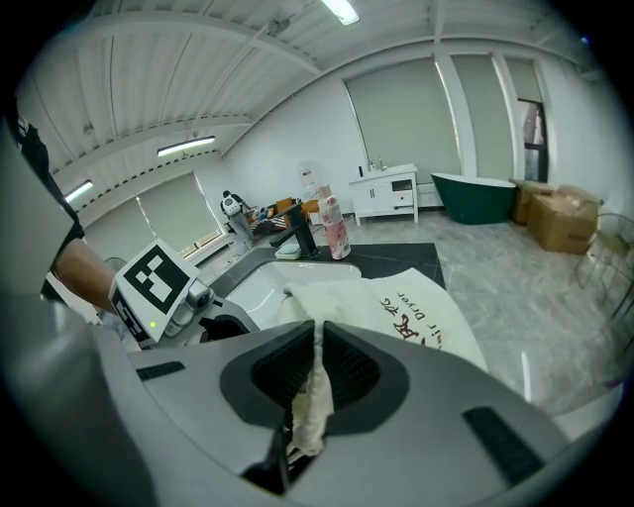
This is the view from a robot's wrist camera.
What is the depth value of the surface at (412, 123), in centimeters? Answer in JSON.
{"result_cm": 165}
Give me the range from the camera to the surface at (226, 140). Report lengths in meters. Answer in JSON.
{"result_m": 3.17}
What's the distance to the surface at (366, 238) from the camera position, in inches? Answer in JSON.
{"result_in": 82}
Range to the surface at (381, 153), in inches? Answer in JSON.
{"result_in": 85}
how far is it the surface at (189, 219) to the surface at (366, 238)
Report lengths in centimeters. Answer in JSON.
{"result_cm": 465}
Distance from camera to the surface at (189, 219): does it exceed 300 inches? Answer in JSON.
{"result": false}
